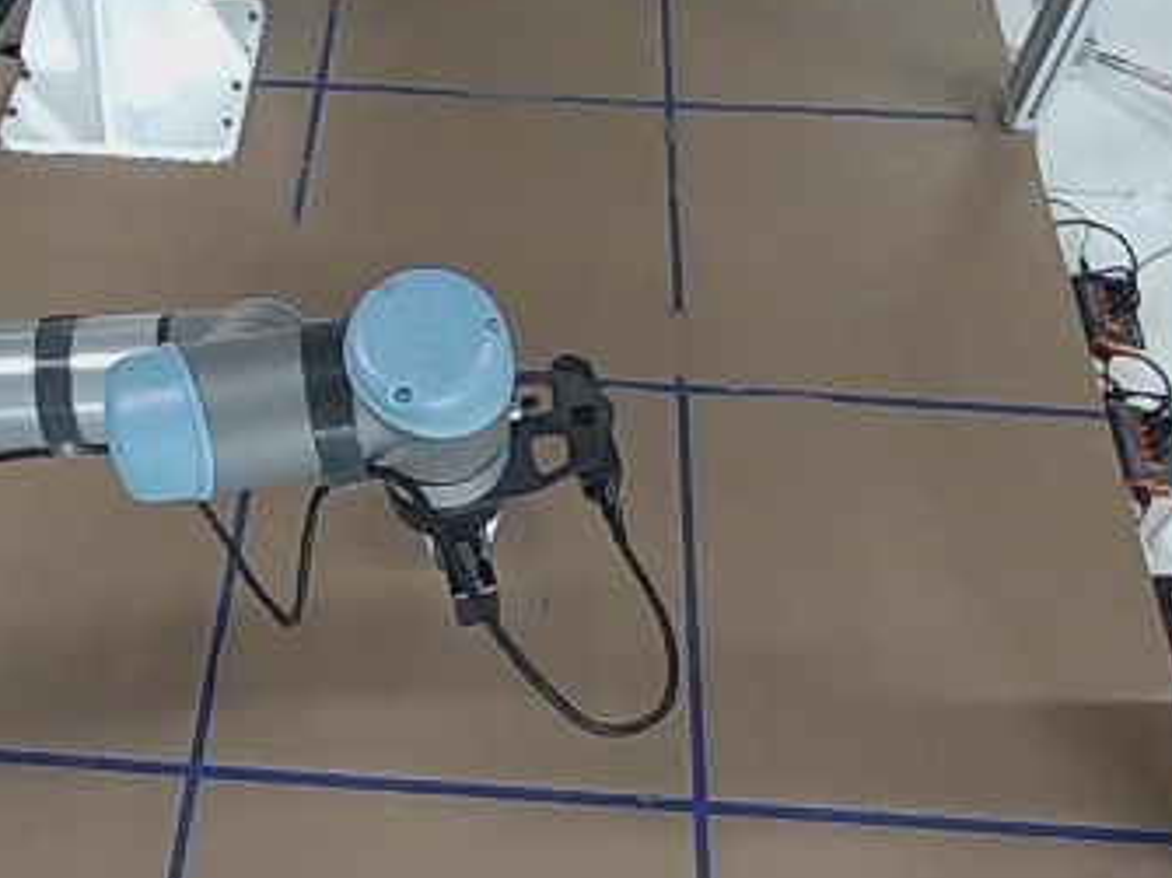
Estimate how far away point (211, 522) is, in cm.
115.0
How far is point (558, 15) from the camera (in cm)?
156.4
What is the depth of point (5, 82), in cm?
146.1
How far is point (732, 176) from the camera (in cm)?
140.2
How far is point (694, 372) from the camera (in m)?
1.25
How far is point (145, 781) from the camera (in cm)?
102.0
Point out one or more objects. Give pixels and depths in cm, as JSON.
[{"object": "white pedestal column", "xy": [120, 50], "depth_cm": 137.1}]
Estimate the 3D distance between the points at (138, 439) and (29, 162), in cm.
90.6
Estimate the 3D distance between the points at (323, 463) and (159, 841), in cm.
51.2
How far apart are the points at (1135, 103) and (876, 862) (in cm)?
112.1
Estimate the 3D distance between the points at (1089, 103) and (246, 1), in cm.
106.3
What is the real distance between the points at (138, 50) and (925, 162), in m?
0.87
